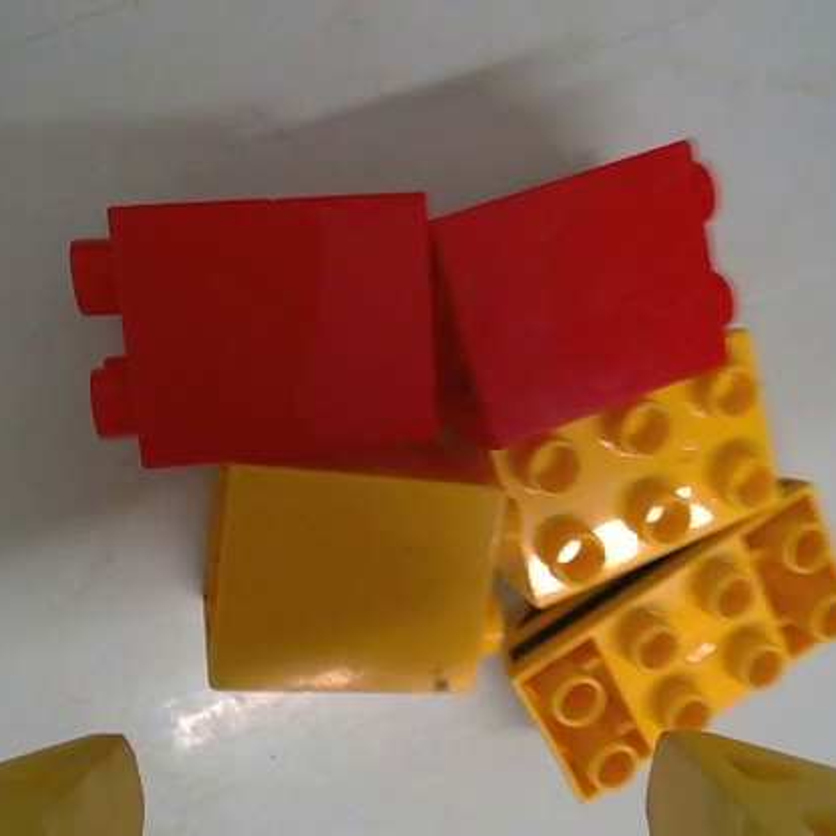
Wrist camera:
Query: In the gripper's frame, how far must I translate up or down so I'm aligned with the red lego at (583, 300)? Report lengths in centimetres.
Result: Shift 4.8 centimetres up.
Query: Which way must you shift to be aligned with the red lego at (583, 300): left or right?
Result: I'd say right.
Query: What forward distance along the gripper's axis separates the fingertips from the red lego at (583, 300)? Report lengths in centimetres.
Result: Around 3.7 centimetres to go.
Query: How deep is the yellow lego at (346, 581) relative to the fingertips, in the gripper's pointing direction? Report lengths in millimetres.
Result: 21 millimetres along the approach axis.
